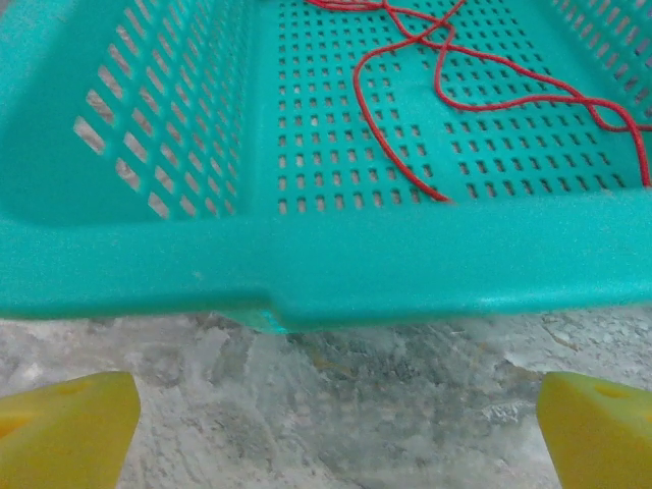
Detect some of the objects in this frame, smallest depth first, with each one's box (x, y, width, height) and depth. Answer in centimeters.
1. teal plastic basket: [0, 0, 652, 331]; 12.3 cm
2. red rope: [306, 0, 346, 202]; 26.5 cm

